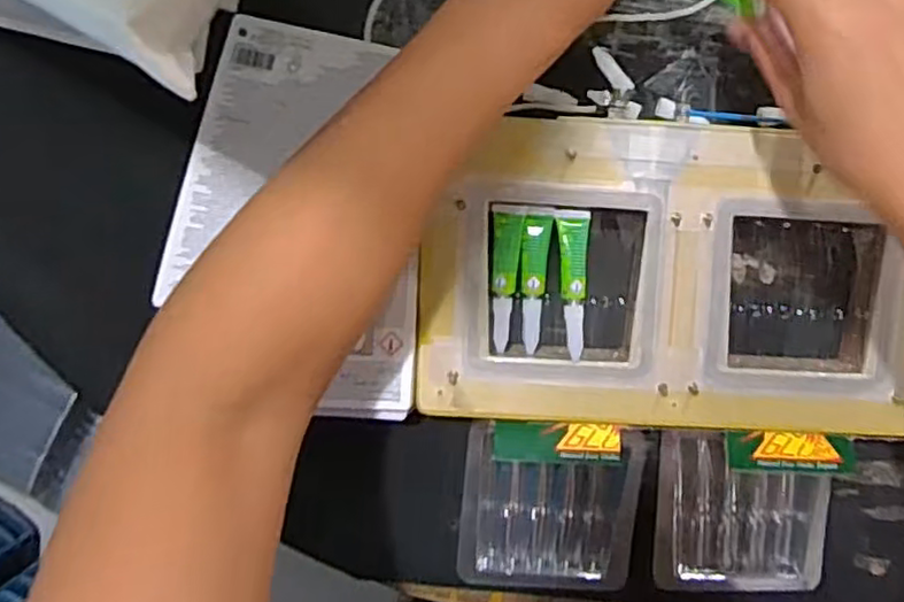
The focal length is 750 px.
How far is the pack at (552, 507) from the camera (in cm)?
44.8
